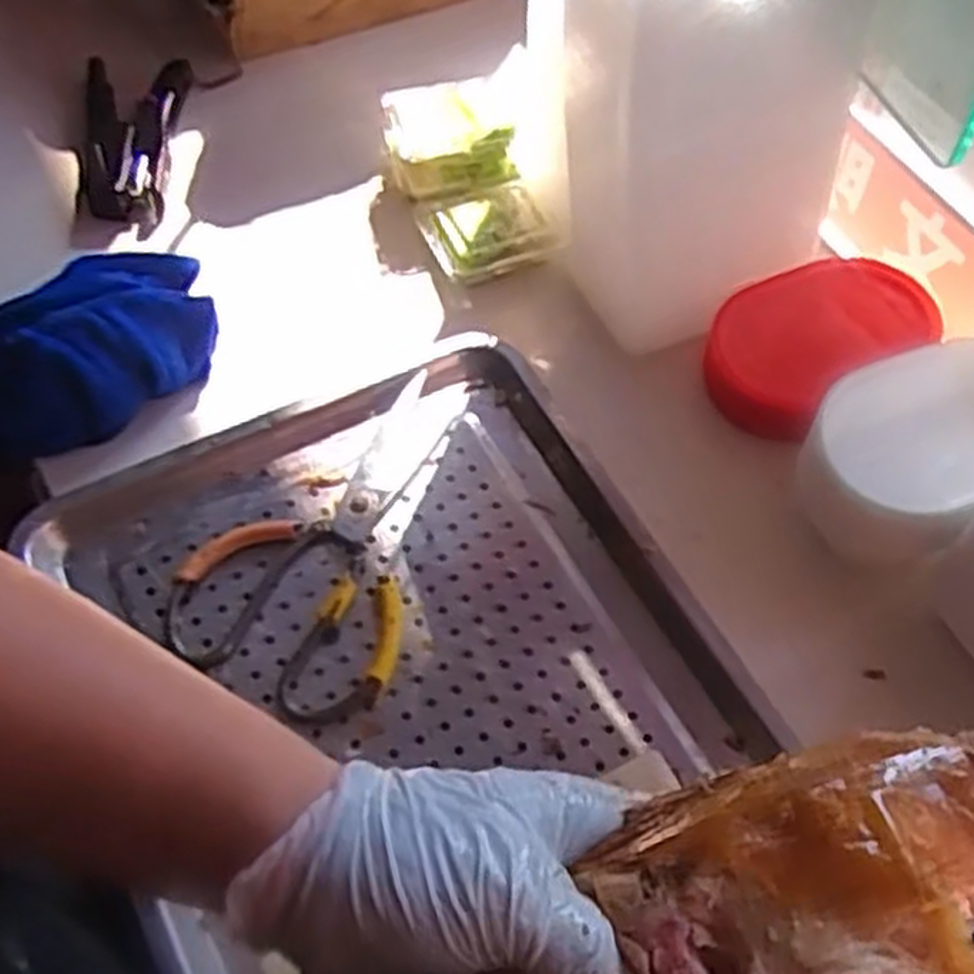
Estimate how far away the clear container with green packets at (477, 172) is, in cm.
82.8
